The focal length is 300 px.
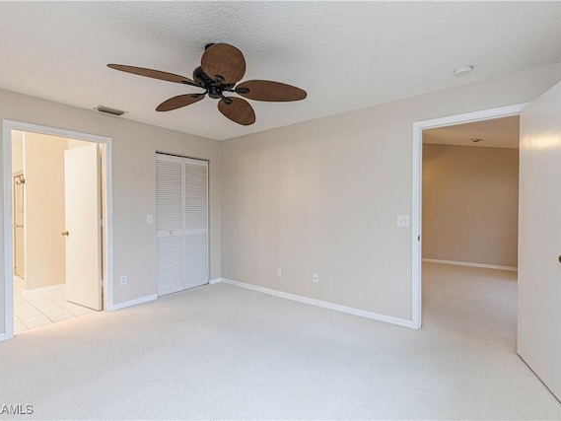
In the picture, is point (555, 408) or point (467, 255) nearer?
point (555, 408)

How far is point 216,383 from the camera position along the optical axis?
214 cm

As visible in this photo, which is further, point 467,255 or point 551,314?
point 467,255

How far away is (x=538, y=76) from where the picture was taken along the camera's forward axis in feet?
8.13

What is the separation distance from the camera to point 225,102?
2183 mm

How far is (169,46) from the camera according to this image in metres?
2.10

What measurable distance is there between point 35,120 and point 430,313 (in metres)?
4.78

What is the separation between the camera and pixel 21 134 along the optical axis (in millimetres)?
4821

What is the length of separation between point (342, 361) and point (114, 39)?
2876mm

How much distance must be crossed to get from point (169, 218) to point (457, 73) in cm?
382

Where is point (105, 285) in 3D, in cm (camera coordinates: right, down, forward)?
(-214, 92, 369)

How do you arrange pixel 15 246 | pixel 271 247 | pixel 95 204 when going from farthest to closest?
pixel 15 246 > pixel 271 247 > pixel 95 204

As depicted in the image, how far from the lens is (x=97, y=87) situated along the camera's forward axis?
9.16 feet

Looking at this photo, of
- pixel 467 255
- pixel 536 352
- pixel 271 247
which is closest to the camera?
pixel 536 352

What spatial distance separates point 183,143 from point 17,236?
3.51m

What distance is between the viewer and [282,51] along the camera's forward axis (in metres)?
2.16

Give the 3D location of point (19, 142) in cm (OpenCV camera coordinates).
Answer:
(-445, -116, 514)

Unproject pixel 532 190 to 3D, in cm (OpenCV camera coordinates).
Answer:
(190, -15, 228)

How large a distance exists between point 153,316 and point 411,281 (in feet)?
9.39

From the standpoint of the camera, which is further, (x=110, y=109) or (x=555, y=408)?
(x=110, y=109)

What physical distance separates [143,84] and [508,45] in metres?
2.88

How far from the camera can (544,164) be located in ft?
6.97

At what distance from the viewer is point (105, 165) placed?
3.66 metres
